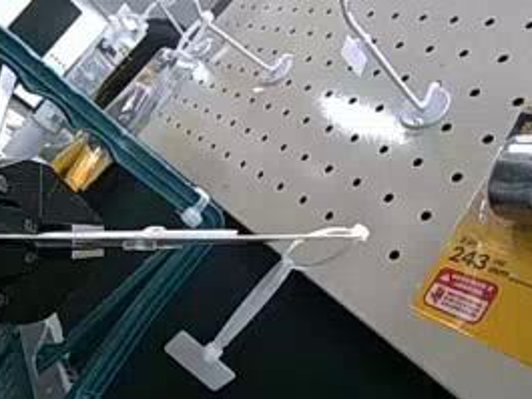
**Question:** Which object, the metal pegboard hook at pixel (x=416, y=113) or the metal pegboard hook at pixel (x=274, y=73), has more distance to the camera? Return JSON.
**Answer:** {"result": "metal pegboard hook at pixel (x=274, y=73)"}

